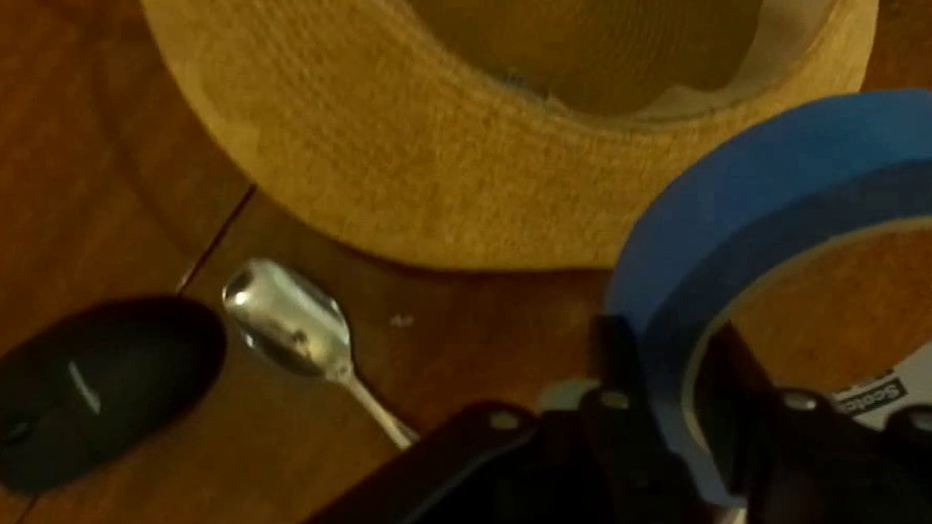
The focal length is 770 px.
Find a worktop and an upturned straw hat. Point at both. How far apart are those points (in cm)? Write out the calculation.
Worktop: at (470, 338), depth ≈ 36.9 cm
Upturned straw hat: at (470, 170), depth ≈ 26.1 cm
Offset in the image plane ≈ 6.4 cm
Depth offset = 36.9 − 26.1 = 10.8 cm
Total distance = √(offset in the image plane² + depth offset²) = √(6.4² + 10.8²) = 12.6 cm
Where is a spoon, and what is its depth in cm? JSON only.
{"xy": [292, 322], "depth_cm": 34.4}
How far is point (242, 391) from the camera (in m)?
0.36
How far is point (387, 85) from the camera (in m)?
0.25
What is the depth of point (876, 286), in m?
0.39
